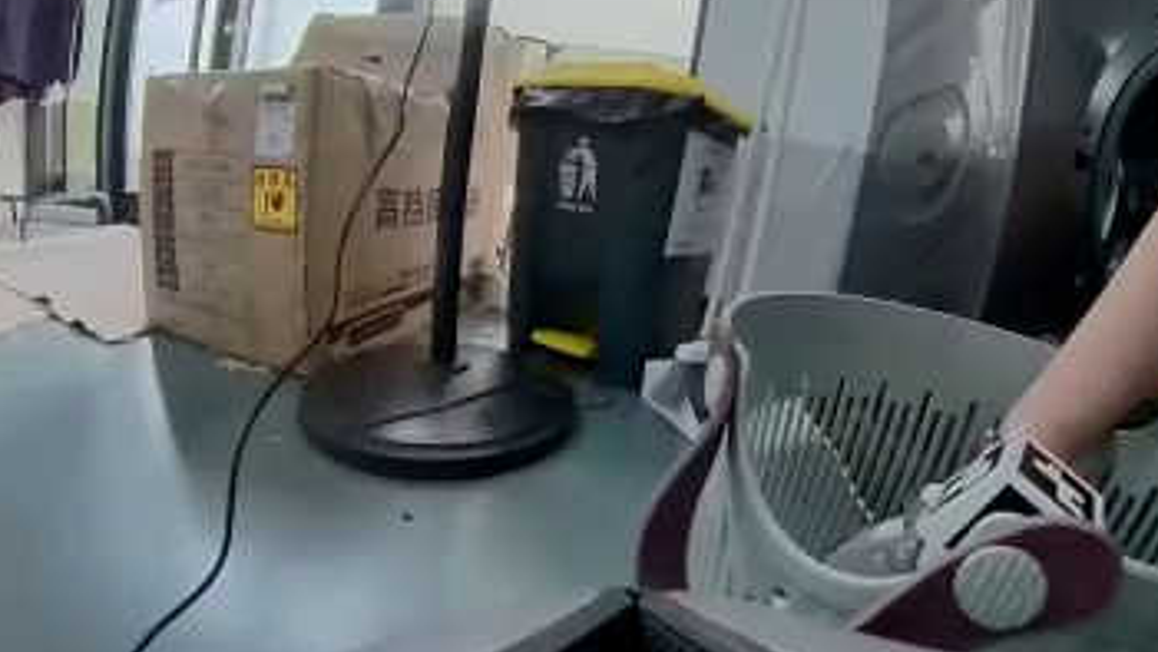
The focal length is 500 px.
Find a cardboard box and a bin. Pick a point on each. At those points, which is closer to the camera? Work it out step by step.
Cardboard box: at (249, 177), depth: about 61.0 cm
Bin: at (626, 147), depth: about 77.6 cm
Comparison: 61.0 < 77.6
Answer: cardboard box
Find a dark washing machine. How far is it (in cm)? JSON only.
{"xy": [1017, 200], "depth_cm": 39.6}
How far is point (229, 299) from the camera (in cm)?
68.0
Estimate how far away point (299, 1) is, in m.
1.337
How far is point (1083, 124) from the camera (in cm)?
36.5
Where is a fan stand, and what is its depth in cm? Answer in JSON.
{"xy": [448, 412], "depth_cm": 60.9}
